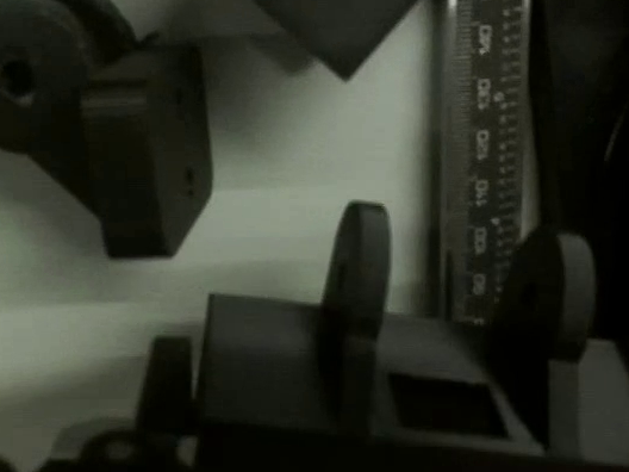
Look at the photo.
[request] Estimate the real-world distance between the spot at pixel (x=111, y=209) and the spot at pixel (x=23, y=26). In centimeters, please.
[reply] 3.1
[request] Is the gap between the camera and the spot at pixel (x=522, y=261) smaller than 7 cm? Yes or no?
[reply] No.
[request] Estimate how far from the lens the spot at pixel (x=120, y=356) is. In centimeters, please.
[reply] 18.5
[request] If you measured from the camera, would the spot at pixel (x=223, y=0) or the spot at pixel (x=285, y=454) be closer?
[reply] spot at pixel (x=285, y=454)
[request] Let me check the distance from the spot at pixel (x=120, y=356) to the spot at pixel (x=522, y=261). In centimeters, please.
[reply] 8.6
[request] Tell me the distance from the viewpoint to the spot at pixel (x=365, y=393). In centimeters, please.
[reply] 13.0
